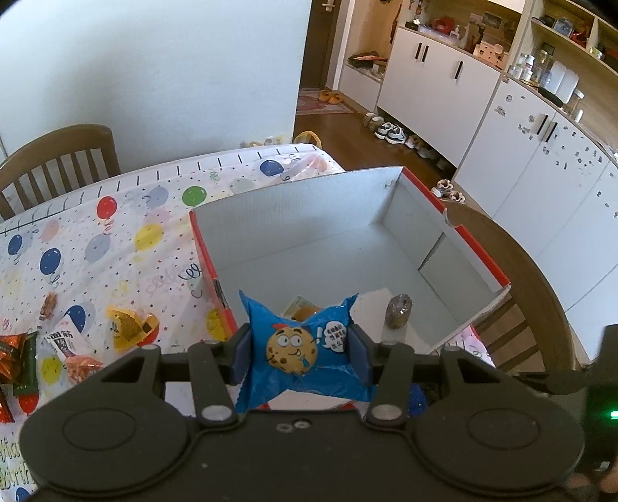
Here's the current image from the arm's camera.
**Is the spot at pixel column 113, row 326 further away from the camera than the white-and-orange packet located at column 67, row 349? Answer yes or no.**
yes

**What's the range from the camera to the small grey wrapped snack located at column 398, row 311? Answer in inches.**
Maybe 11.9 inches.

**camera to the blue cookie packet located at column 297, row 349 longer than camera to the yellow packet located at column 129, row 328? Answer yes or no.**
no

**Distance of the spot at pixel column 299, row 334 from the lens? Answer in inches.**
Roughly 5.4 inches.

